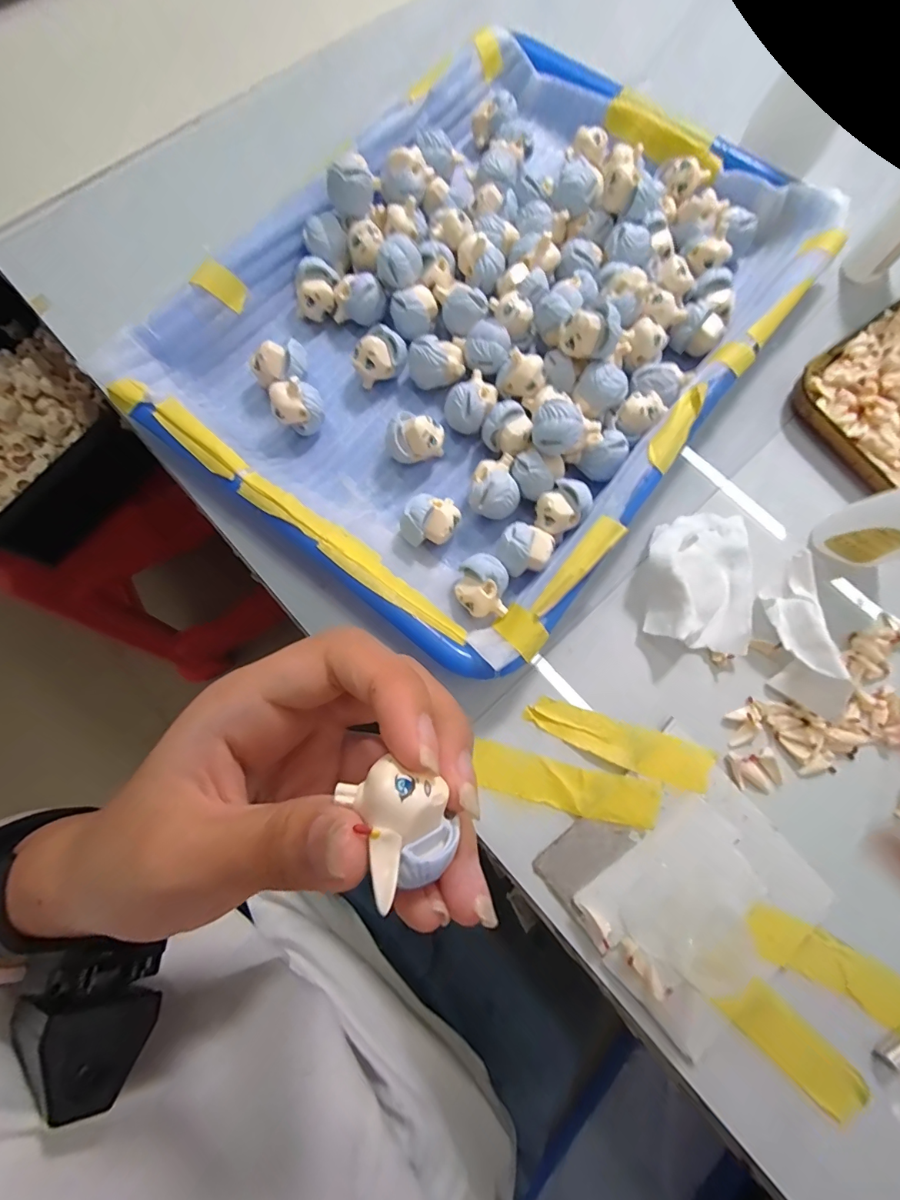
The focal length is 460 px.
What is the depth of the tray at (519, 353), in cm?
24.2
